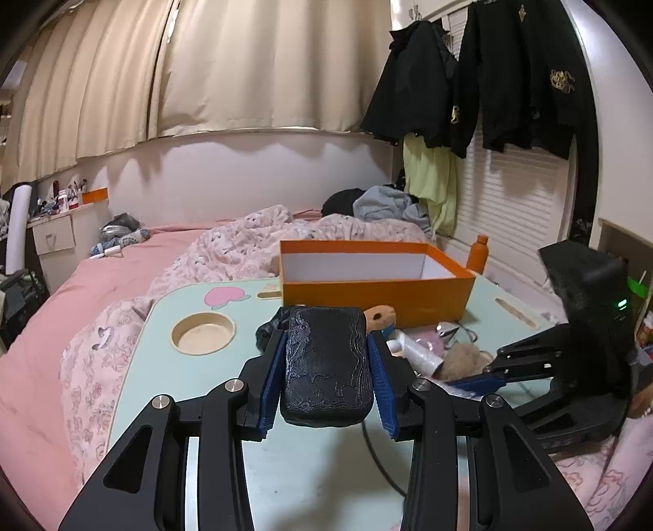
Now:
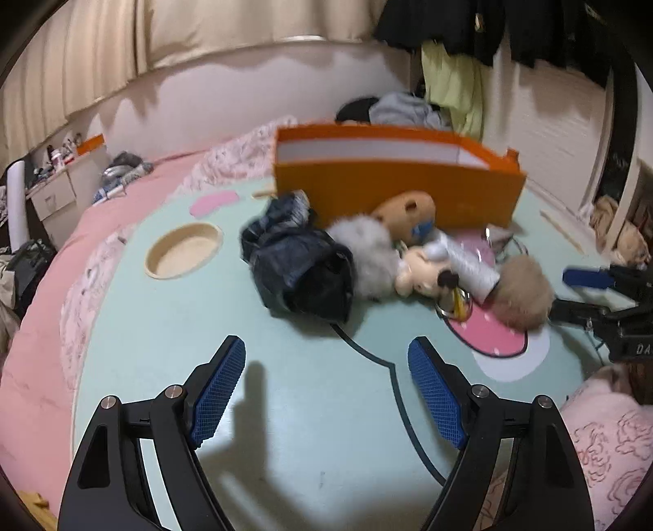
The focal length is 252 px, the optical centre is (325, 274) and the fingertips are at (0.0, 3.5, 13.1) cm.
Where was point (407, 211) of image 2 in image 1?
[375, 320]
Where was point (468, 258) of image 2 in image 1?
[419, 349]
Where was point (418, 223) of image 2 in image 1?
[383, 327]
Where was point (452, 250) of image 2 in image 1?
[407, 345]
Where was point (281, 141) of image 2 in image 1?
[284, 253]
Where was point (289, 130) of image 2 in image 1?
[290, 242]
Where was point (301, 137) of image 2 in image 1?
[300, 250]
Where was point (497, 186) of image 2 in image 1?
[451, 290]
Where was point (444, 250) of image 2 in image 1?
[400, 345]
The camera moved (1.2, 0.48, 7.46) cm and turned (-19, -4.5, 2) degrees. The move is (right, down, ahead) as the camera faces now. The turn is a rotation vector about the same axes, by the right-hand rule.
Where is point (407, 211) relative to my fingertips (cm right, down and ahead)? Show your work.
Same point in image 1: (375, 320)
Lens distortion: too large to triangulate
Depth ~ 15.3 cm
Right of the camera ~ 5.4 cm
Down from the camera ~ -4.1 cm
From the fingertips = (right, down, depth) - fingertips = (5.4, -4.1, 15.3) - (0.0, 3.5, 13.1) = (5.4, -7.6, 2.2) cm
Would closing now pinch that exact spot? no
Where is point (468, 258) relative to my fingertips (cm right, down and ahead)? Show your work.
Same point in image 1: (419, 349)
Lens distortion: too large to triangulate
Depth ~ 15.2 cm
Right of the camera ~ 9.8 cm
Down from the camera ~ -1.1 cm
From the fingertips = (right, down, depth) - fingertips = (9.8, -1.1, 15.2) - (0.0, 3.5, 13.1) = (9.8, -4.6, 2.1) cm
Would closing now pinch that exact spot? no
